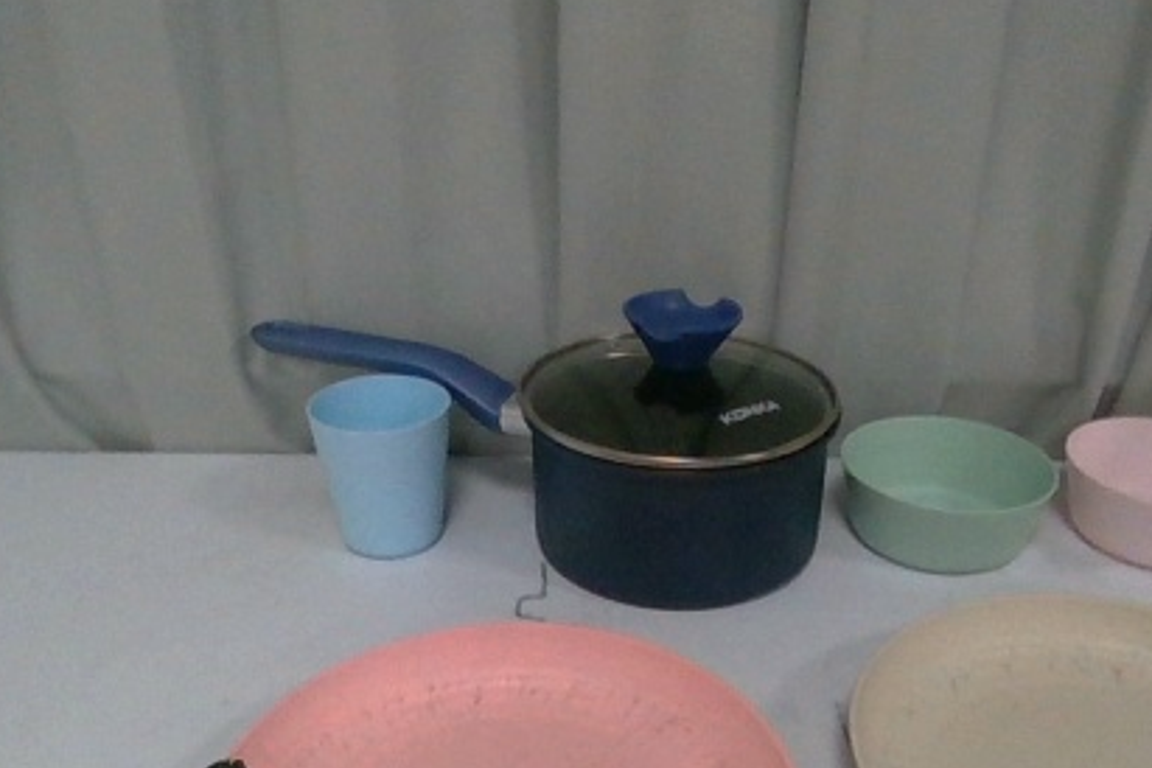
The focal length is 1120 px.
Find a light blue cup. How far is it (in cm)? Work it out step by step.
Location: (379, 424)
Edge pixels: (378, 376), (378, 556)
Size in pixels = 556 - 376 = 180 px
Actual size ≈ 10.1 cm
Distance from the camera = focal length * actual size / size in pixels = 1120 * 10.1 / 180 = 62.8 cm
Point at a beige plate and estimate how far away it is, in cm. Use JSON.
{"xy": [1027, 730], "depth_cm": 49.2}
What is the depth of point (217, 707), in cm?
51.4
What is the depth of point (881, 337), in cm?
66.5
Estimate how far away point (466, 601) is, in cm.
58.8
